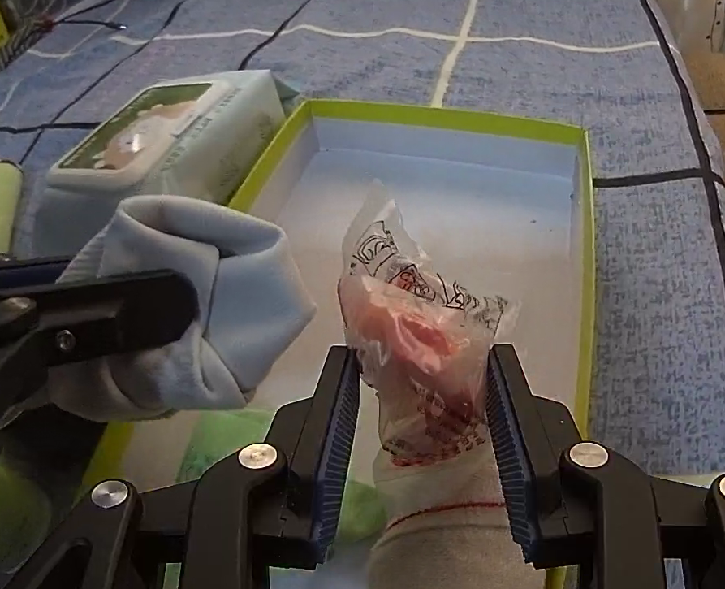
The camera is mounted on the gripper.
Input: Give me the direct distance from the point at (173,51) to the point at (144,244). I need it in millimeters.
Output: 385 millimeters
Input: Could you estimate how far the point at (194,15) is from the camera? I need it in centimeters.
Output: 45.5 centimeters
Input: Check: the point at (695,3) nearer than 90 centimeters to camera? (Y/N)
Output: Y
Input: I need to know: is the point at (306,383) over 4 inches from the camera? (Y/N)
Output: Y
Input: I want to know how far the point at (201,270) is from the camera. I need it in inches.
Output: 4.9 inches
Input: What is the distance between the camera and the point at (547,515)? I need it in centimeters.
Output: 7.0 centimeters
